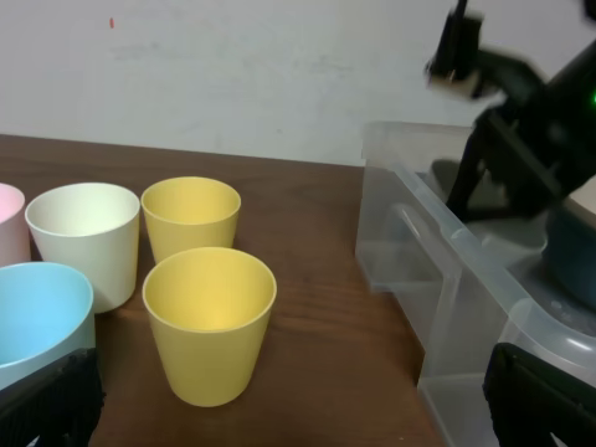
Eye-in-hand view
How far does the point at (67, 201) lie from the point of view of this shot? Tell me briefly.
From the viewpoint of this photo, the point at (67, 201) is 0.311 m away.
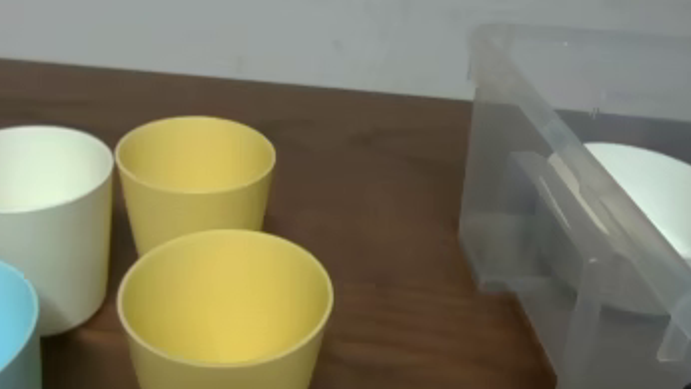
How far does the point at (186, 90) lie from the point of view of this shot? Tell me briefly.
From the viewpoint of this photo, the point at (186, 90) is 0.573 m away.
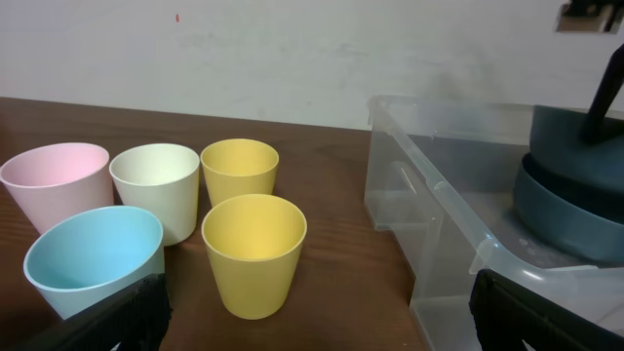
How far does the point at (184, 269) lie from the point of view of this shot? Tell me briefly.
From the viewpoint of this photo, the point at (184, 269) is 0.297 m away.
